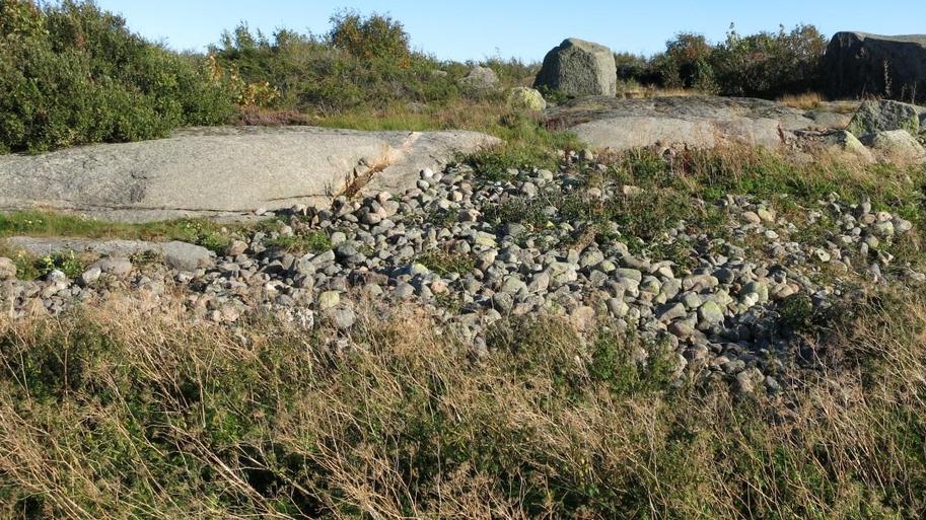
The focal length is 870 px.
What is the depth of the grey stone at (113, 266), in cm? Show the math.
Endpoints: (94, 264), (132, 264)
Physical size ≈ 36.8 cm
Size in pixels = 132 - 94 = 38 px
Distance from the camera = focal length × physical size / size in pixels = 870 × 36.8 / 38 = 842.5 cm
